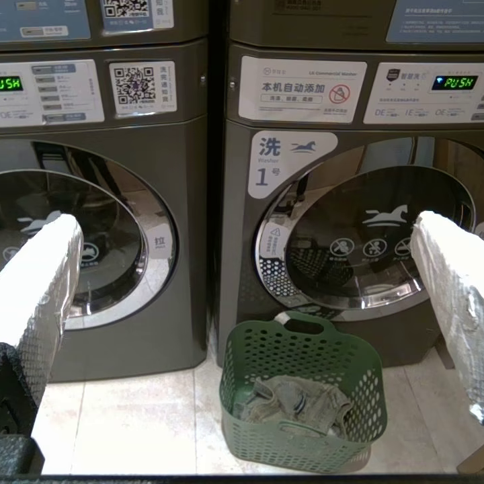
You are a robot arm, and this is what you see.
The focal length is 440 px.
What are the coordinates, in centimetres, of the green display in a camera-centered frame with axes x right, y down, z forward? (-31.3, -24.3, 67.0)
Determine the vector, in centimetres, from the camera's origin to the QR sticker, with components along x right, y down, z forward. (-10.6, -25.8, 69.9)
